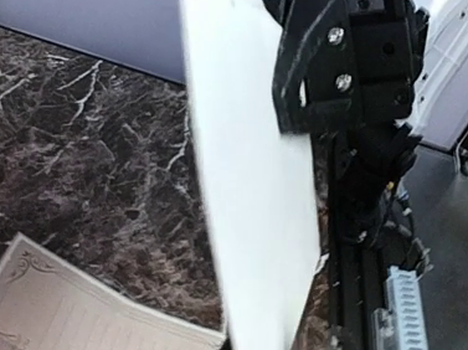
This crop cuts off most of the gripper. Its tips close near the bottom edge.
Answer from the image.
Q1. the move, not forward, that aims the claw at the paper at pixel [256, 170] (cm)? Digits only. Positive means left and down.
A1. 0.8, -3.5

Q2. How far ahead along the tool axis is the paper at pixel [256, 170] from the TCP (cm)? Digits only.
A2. 2.7

